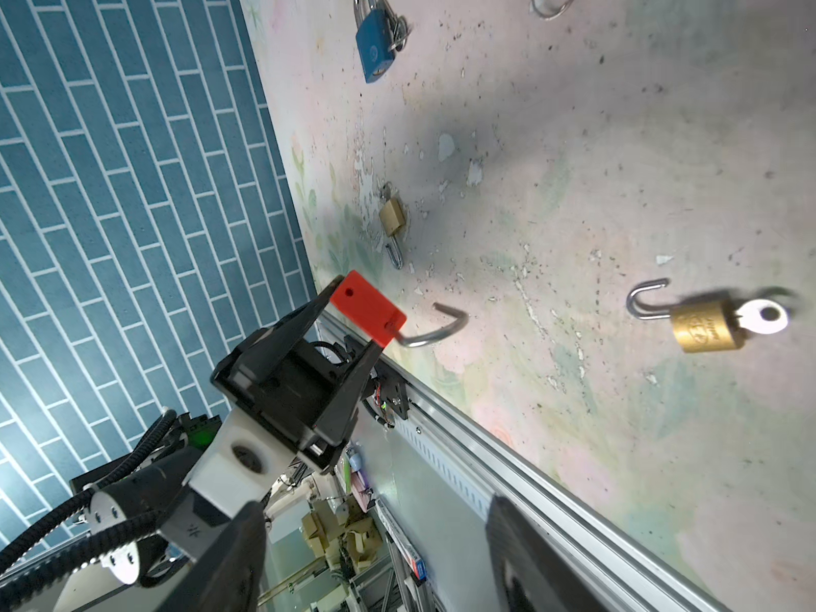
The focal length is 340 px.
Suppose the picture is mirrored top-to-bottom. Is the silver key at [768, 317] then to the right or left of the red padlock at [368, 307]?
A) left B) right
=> B) right
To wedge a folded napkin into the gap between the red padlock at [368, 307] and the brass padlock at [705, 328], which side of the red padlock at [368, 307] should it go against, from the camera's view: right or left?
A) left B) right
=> B) right
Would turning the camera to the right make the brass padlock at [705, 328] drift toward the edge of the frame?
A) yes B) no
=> B) no
